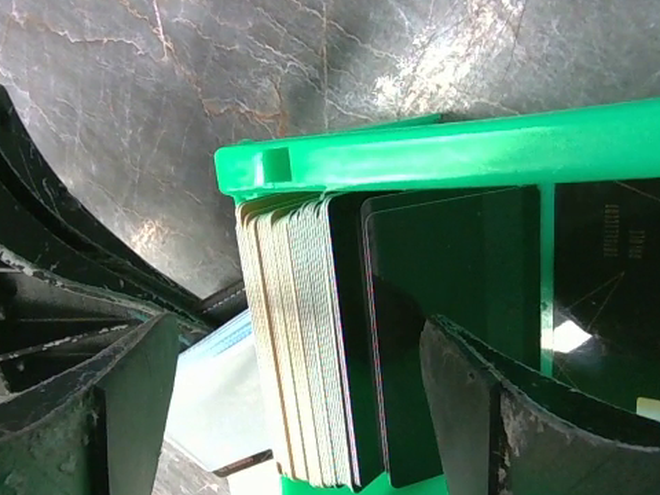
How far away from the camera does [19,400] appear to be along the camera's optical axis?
0.086m

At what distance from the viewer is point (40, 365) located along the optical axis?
191mm

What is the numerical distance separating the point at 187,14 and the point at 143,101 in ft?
0.150

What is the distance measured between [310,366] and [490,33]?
0.107 m

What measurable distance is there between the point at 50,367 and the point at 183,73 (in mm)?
127

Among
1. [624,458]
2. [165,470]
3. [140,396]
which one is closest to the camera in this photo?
[624,458]

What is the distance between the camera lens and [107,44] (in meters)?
0.238

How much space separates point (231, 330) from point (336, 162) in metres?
0.105

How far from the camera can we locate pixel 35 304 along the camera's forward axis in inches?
7.06

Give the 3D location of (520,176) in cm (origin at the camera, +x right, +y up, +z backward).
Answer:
(3.4, 1.3, -9.9)

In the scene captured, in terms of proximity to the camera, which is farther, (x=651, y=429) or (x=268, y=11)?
(x=268, y=11)

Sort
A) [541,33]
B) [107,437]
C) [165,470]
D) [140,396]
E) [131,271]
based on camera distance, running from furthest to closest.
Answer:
[165,470] → [131,271] → [541,33] → [140,396] → [107,437]

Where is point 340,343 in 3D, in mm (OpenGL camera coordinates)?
(3, -25, -138)

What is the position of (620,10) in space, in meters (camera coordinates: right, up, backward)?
(0.073, 0.059, -0.139)

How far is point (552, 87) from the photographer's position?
0.152m

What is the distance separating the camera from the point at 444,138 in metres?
0.103

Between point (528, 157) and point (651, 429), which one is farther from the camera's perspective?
point (528, 157)

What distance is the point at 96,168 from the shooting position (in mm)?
266

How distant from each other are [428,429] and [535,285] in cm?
5.2

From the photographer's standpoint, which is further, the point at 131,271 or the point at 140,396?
the point at 131,271

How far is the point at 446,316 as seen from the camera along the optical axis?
5.78 inches

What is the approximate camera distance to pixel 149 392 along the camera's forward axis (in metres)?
0.119

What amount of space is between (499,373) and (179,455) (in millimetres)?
248
